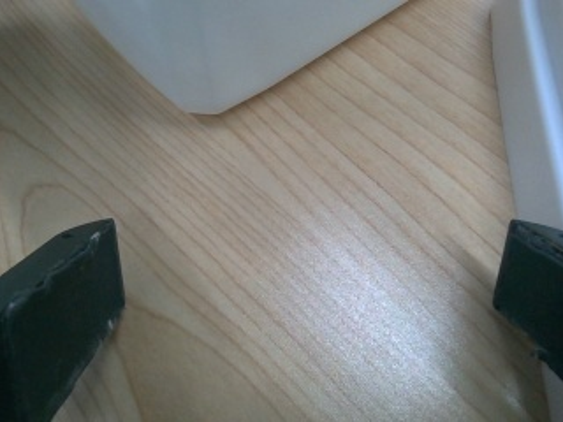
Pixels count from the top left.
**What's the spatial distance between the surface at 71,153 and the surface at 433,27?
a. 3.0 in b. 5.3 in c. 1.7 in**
b.

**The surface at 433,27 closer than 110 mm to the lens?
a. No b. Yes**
a.

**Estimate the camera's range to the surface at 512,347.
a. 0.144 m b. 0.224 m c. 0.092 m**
c.

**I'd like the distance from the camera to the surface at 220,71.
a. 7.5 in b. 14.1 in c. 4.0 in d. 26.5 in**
c.

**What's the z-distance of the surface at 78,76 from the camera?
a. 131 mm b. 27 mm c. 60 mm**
a.

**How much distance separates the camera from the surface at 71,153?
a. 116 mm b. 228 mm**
a.

